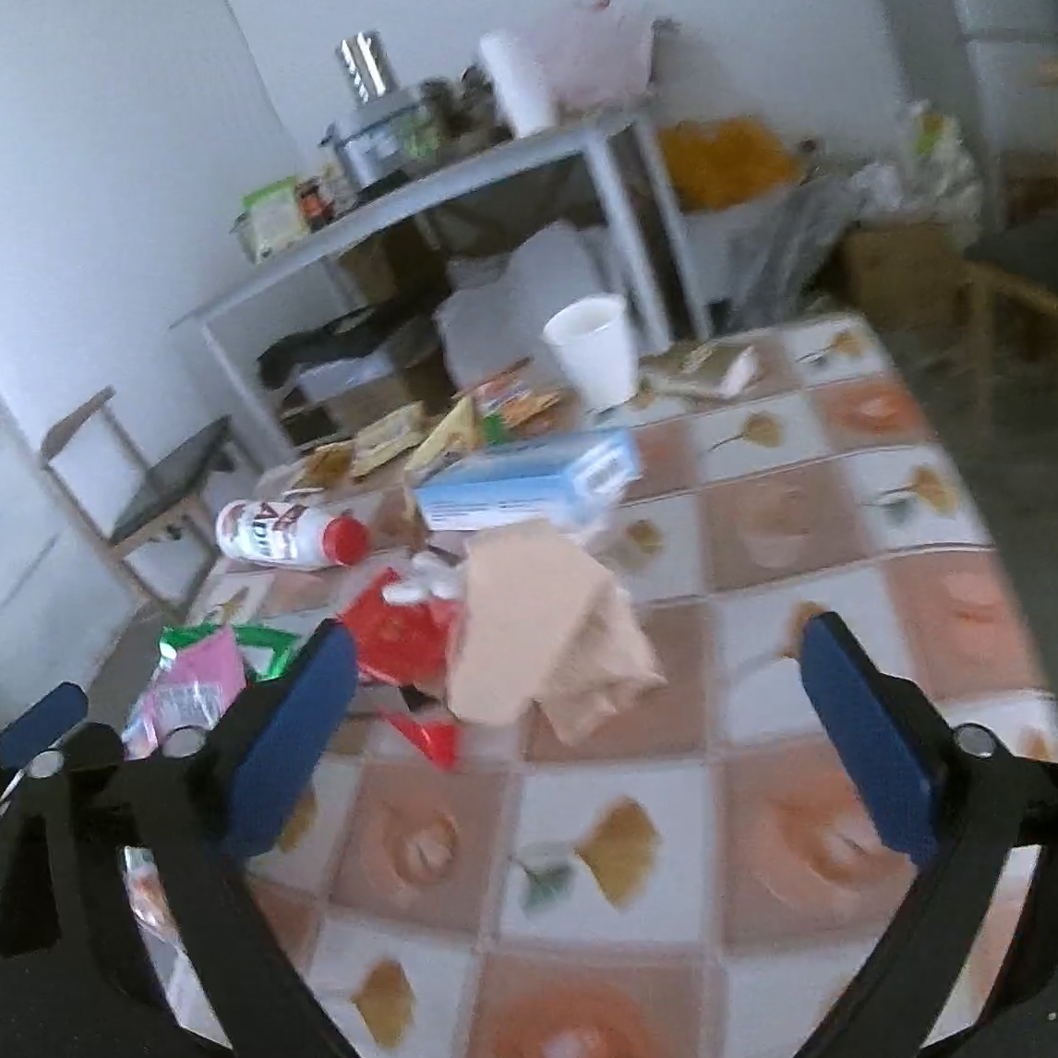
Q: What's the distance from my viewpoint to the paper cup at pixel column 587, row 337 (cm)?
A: 47.3
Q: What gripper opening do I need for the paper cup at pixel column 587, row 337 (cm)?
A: 6.9
